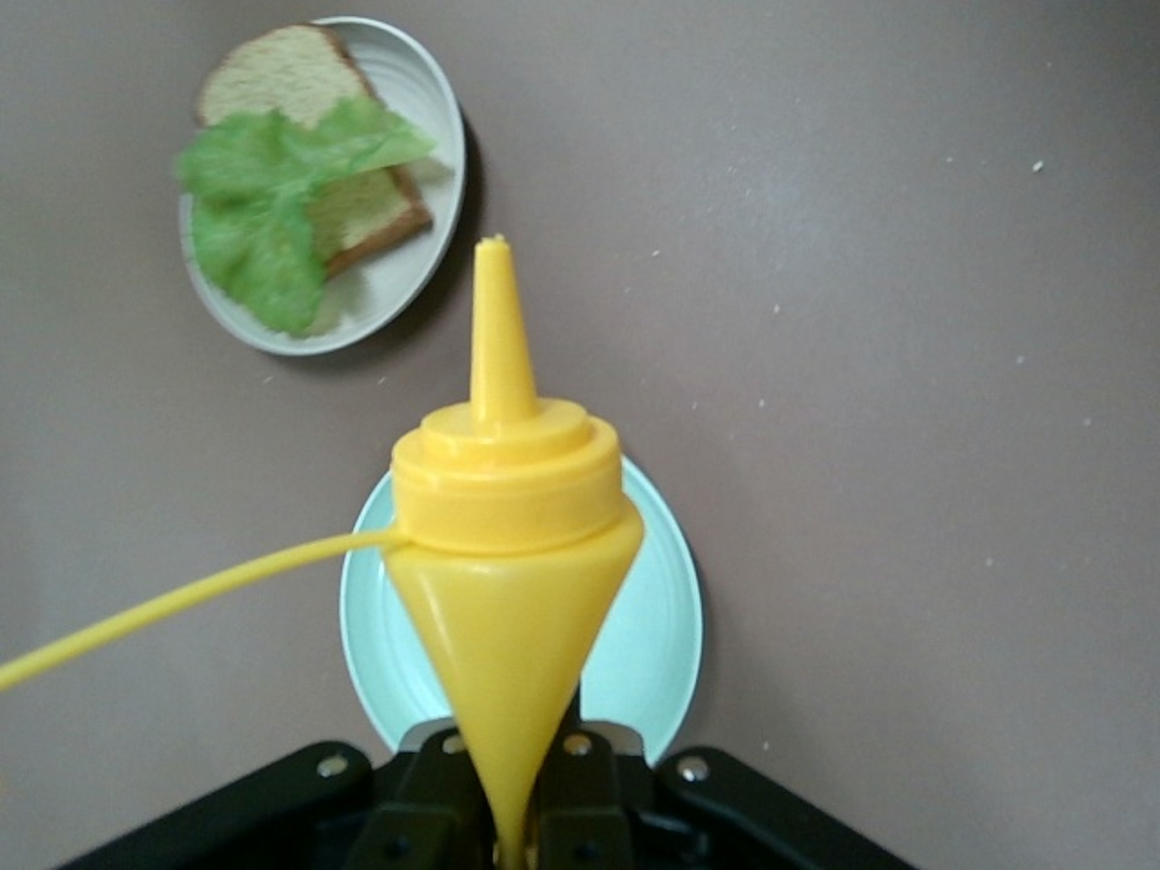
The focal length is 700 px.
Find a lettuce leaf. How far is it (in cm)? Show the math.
Position in the image: (251, 171)
Opposite edges: (215, 283), (341, 101)
Apparent size = sqrt((341 - 215)^2 + (283 - 101)^2) = 221 px
Physical size: about 13.4 cm
Depth = focal length * physical size / apparent size = 700 * 13.4 / 221 = 42.4 cm
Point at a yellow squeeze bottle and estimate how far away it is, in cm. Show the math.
Position in the image: (517, 517)
Opposite edges: (397, 515), (615, 594)
Apparent size = sqrt((615 - 397)^2 + (594 - 515)^2) = 232 px
Physical size: about 3.7 cm
Depth = focal length * physical size / apparent size = 700 * 3.7 / 232 = 11.2 cm
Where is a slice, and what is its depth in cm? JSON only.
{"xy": [296, 71], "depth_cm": 40.3}
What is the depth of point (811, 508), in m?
0.33
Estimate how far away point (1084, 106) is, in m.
0.31
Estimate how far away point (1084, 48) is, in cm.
30.8
